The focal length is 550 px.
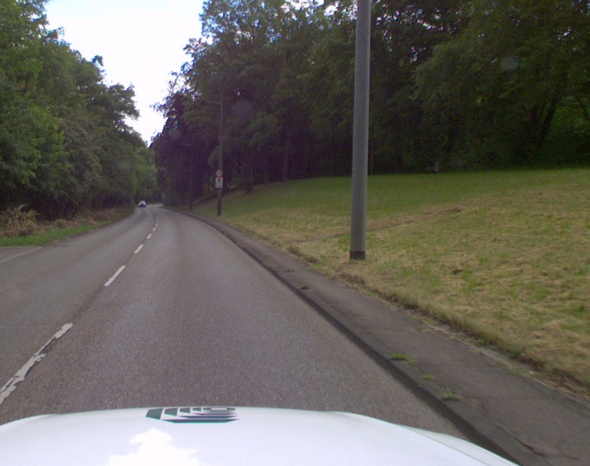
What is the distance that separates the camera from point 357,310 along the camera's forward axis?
7449 millimetres

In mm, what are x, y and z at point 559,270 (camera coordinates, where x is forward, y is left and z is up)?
(8498, -3496, -475)

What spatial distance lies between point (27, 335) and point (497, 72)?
2695 cm

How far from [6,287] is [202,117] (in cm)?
5215

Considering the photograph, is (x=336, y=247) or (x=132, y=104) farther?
(x=132, y=104)

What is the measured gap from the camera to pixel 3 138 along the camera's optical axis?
1678 cm

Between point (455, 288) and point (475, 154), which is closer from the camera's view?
point (455, 288)

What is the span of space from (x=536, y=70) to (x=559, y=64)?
2.81 meters

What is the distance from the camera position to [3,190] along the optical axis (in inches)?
942

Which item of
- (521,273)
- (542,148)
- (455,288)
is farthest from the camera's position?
(542,148)

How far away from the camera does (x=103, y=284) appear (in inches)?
383

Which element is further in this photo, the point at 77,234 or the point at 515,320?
the point at 77,234

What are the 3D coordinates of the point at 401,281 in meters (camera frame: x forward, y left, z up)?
(9.23, -1.56, -0.73)

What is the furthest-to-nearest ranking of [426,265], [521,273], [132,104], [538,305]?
[132,104]
[426,265]
[521,273]
[538,305]

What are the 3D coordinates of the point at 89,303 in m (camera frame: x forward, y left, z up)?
(7.86, 3.14, -1.06)

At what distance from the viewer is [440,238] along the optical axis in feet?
42.1

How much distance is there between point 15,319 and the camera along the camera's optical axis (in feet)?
22.0

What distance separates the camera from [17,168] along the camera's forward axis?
1915cm

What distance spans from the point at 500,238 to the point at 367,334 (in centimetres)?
629

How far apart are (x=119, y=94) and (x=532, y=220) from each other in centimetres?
5849

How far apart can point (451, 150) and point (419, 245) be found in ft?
105

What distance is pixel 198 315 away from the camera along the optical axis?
7292mm

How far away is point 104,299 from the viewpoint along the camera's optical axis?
324 inches
